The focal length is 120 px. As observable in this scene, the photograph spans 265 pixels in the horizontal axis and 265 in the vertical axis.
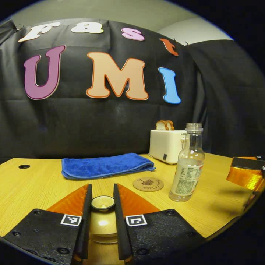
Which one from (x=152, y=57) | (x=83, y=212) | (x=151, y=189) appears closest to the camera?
(x=83, y=212)

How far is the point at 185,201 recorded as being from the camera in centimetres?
21.4

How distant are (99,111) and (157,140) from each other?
12.85 inches

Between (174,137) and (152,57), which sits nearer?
(174,137)

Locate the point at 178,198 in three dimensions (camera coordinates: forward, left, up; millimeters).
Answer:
(216, -117, -165)

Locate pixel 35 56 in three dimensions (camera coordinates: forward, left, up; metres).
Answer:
(0.349, 0.487, 0.508)

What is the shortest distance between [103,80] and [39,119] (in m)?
0.38

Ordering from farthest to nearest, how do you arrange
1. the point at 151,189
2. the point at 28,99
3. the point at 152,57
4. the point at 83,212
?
the point at 152,57, the point at 28,99, the point at 151,189, the point at 83,212

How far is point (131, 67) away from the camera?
1.876 ft

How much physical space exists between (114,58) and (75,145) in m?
0.57

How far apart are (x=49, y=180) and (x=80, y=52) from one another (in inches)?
27.42

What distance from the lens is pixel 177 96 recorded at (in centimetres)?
70.8

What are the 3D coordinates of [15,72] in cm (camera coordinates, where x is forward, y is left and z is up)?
(31.2, 58.2, 39.1)

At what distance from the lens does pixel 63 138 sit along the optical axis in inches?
18.91

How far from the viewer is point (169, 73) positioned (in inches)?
27.18

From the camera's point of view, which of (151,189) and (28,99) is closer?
(151,189)

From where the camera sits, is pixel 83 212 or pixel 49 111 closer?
pixel 83 212

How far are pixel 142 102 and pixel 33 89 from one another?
0.56 meters

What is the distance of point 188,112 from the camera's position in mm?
753

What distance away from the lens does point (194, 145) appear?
221 mm

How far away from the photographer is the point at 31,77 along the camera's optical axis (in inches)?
14.24

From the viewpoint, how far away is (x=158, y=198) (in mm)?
241

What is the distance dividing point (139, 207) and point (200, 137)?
20.0cm
